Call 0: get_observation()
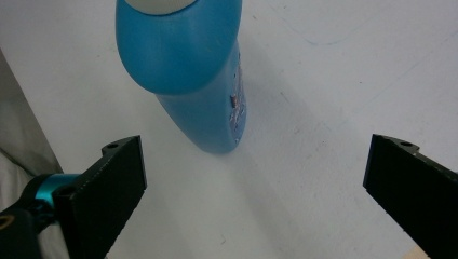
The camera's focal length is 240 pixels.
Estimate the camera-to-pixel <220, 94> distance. 11.5 centimeters
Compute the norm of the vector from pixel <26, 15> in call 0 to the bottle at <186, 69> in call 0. 35.9 centimeters
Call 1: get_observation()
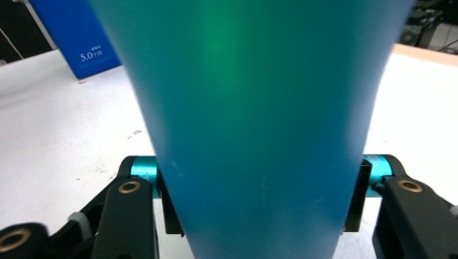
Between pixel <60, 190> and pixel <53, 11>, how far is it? 25.7 centimeters
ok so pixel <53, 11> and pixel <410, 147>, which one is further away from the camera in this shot pixel <53, 11>
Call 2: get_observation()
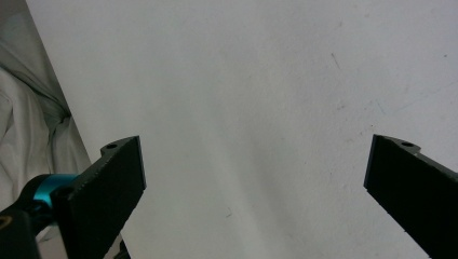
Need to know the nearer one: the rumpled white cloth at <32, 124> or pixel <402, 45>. pixel <402, 45>
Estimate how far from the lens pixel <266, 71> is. 20.4 centimeters
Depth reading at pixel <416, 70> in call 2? 18.8 centimeters
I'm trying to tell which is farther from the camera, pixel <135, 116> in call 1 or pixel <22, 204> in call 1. pixel <135, 116> in call 1
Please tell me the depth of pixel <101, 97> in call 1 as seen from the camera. 32.0 centimeters
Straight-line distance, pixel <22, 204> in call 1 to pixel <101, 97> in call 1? 16.5 centimeters
